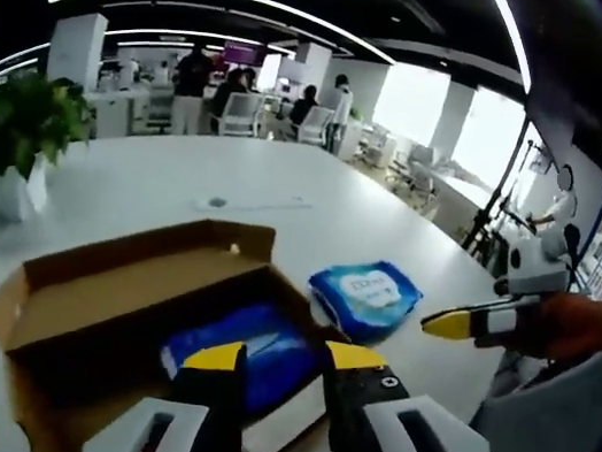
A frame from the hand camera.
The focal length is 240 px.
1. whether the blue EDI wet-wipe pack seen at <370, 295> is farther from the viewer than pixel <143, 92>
no
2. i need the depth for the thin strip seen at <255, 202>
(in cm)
roughly 53.7cm
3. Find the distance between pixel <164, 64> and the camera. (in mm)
roughly 4000mm
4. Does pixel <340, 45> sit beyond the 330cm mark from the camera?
yes
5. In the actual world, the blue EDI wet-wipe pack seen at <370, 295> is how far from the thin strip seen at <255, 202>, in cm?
roughly 32.7cm
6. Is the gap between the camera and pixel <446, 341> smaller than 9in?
no
